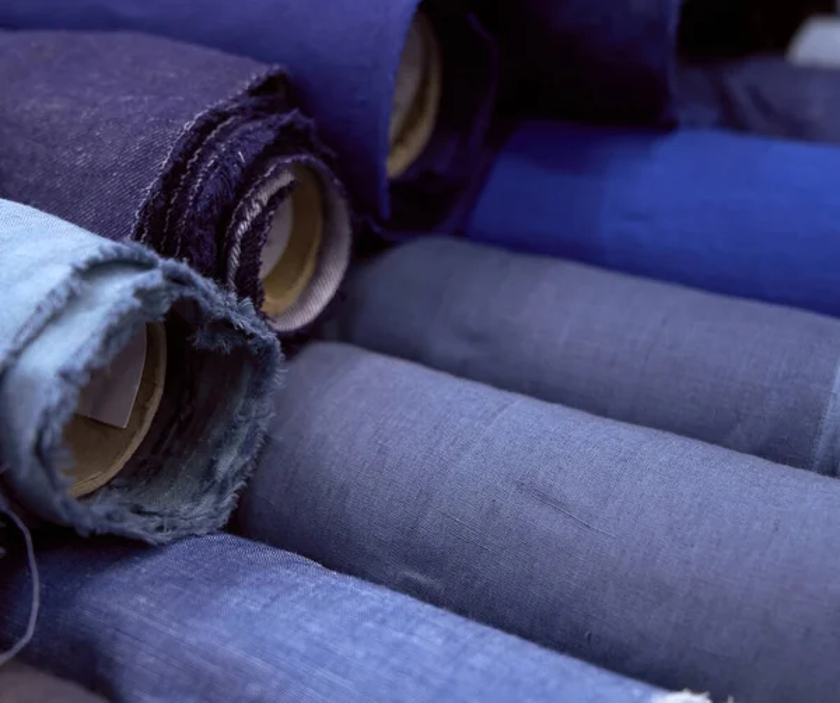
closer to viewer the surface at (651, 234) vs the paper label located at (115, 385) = paper label located at (115, 385)
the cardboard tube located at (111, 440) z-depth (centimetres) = 37.1
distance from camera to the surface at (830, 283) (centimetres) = 44.0
